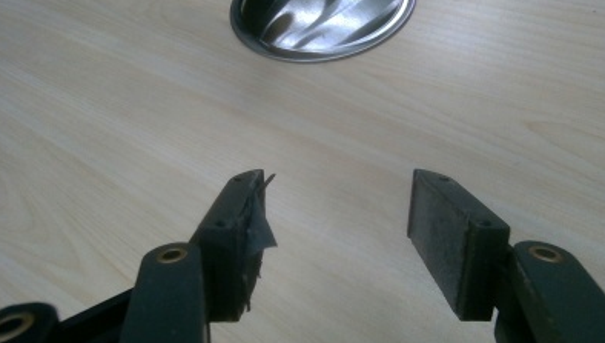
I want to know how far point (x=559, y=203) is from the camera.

170 mm or so.

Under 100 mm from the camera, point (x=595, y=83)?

nope

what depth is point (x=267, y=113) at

226 mm, roughly.

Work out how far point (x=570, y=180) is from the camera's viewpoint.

Around 174 mm.

